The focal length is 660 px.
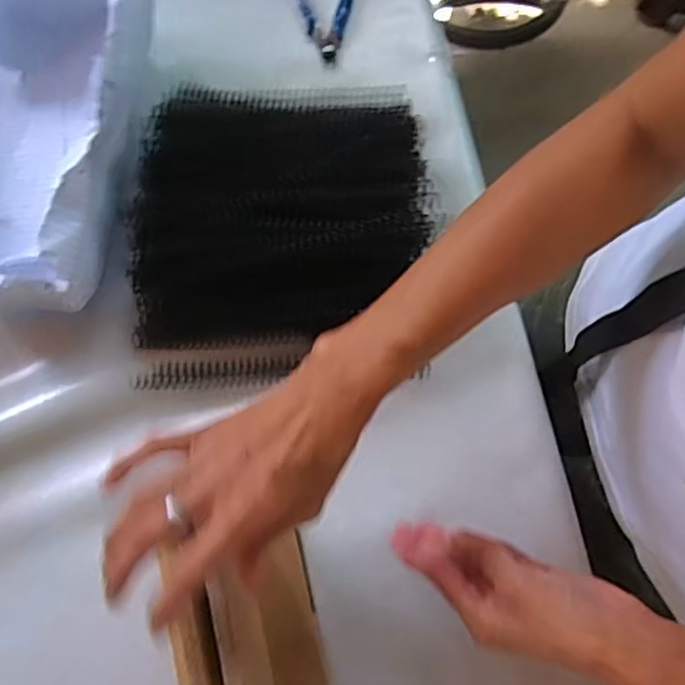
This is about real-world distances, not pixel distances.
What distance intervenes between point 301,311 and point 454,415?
141 mm

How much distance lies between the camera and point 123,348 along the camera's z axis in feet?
1.65

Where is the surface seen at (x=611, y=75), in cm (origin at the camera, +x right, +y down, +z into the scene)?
(64.5, -64.5, 162.9)

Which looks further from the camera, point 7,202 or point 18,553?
point 7,202

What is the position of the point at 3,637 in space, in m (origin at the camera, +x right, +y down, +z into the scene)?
(-0.243, 0.211, 0.464)

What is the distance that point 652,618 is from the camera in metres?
0.38

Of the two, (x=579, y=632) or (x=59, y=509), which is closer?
(x=579, y=632)

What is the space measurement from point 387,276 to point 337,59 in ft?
0.77

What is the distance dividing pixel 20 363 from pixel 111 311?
0.09 m

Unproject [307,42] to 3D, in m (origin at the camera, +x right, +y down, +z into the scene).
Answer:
(-0.032, -0.272, 0.591)

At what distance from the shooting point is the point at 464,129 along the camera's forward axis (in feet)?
1.87

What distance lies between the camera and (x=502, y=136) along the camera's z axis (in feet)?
5.04

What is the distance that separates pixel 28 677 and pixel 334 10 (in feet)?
1.95

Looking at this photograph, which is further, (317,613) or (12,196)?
(12,196)

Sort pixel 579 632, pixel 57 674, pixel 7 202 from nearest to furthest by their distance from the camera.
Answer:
pixel 579 632, pixel 57 674, pixel 7 202

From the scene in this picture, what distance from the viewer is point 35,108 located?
567mm

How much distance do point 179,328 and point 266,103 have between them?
0.712ft

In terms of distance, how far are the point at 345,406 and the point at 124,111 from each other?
0.28 metres

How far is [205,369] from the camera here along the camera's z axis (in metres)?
0.50

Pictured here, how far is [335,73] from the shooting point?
0.58 m

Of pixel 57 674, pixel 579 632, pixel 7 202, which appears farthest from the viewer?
pixel 7 202

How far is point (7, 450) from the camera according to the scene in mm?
497

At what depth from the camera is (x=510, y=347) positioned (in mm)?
536
